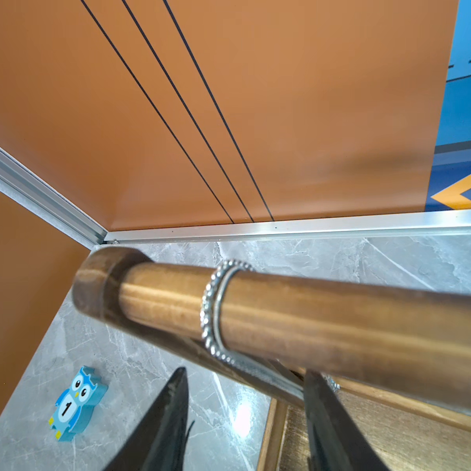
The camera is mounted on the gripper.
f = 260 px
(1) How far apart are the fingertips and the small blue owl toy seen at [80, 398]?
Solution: 362 mm.
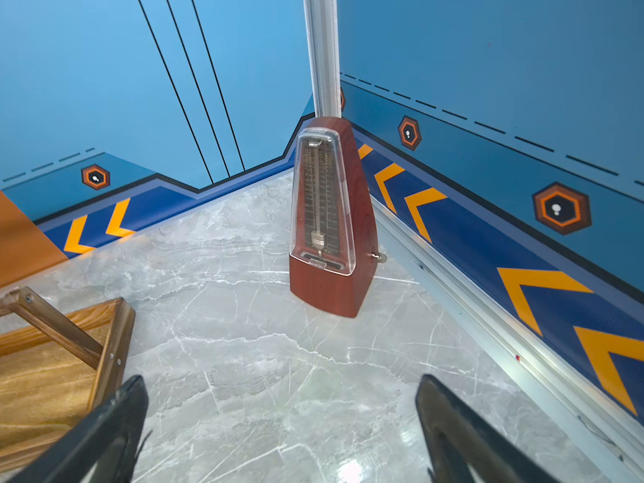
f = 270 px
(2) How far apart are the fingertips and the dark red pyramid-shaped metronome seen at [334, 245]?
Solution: 198 mm.
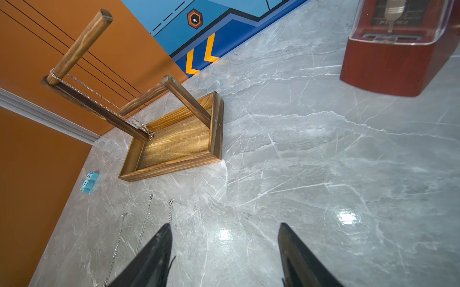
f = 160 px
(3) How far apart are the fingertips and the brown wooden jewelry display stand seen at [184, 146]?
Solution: 320 mm.
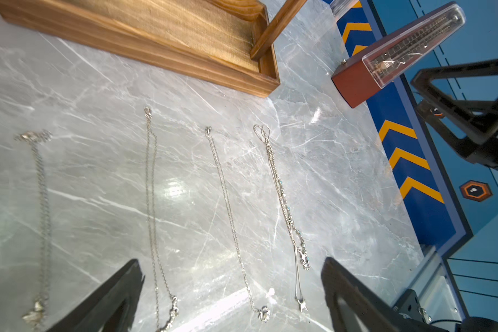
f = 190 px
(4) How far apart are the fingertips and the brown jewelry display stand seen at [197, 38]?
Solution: 287 mm.
